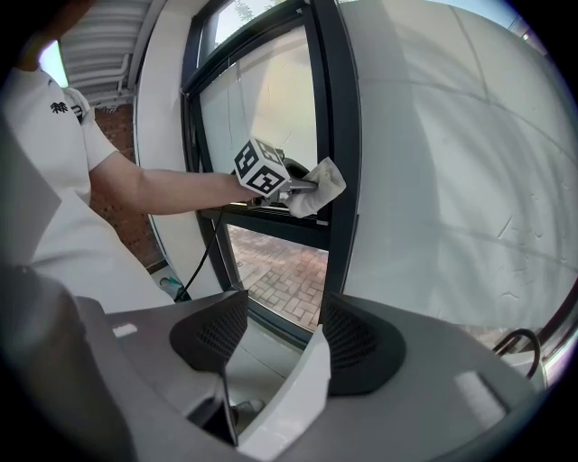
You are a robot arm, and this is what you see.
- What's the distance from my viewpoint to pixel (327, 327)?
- From the lens, pixel (327, 327) is about 8.4 cm away.
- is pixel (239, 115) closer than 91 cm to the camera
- yes
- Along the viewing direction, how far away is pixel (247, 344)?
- From where the picture was taken, pixel (247, 344) is about 76.7 cm away.
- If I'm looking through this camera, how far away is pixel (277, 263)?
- The estimated depth of pixel (277, 263) from the camera is 169.3 cm.
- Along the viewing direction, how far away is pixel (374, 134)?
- Pixel (374, 134) is at a depth of 25.9 cm.
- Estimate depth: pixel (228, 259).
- Pixel (228, 259) sits 105.4 cm from the camera.
